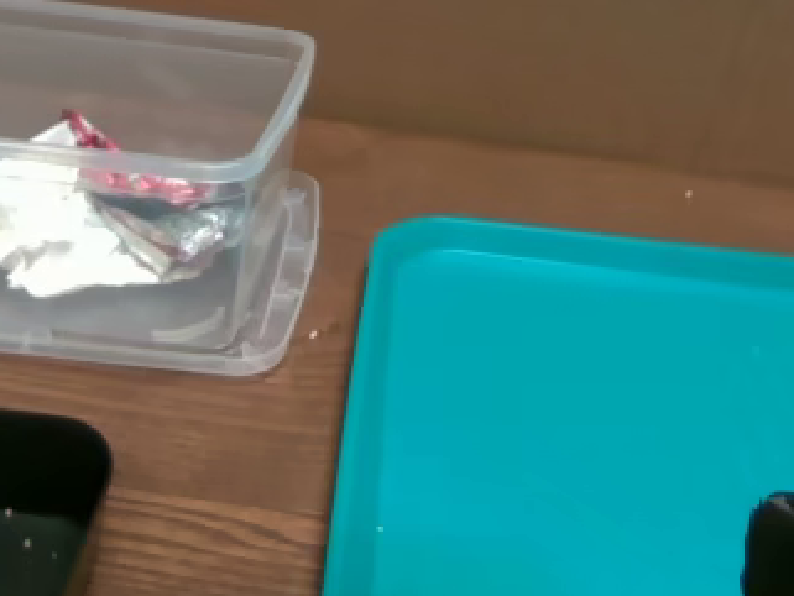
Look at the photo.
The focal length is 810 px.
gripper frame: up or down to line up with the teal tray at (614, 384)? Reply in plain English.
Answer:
For pointing at the teal tray at (614, 384), the required vertical shift in the tool frame is down.
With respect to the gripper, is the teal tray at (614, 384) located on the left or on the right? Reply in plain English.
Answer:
Relative to my fingers, the teal tray at (614, 384) is on my right.
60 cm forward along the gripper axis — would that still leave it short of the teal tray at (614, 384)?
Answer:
No
